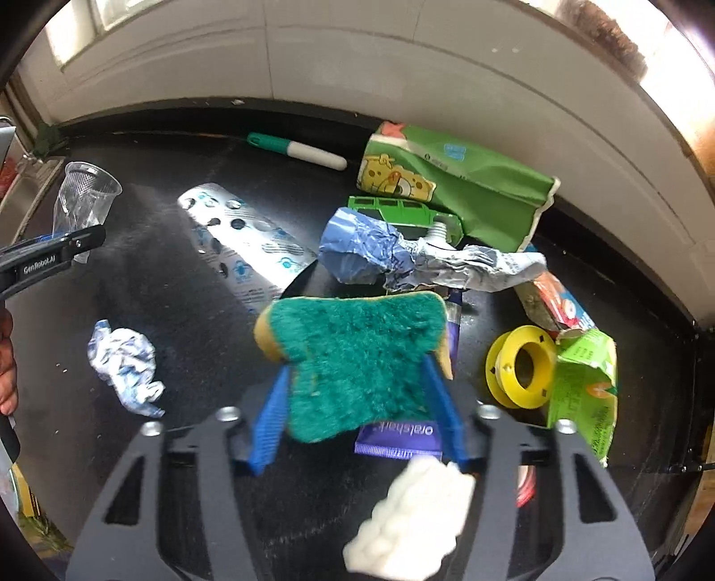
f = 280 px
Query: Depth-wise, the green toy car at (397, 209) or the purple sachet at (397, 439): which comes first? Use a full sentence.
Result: Out of the green toy car at (397, 209) and the purple sachet at (397, 439), closest to the camera is the purple sachet.
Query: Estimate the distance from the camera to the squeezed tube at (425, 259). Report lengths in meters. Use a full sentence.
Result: Measured from the camera, the squeezed tube at (425, 259) is 0.131 meters away.
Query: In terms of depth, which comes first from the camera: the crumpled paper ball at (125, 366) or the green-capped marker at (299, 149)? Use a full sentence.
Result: Of the two, the crumpled paper ball at (125, 366) and the green-capped marker at (299, 149), the one nearest the camera is the crumpled paper ball.
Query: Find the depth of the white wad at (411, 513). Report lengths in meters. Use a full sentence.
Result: From the look of it, the white wad at (411, 513) is 0.100 meters from the camera.
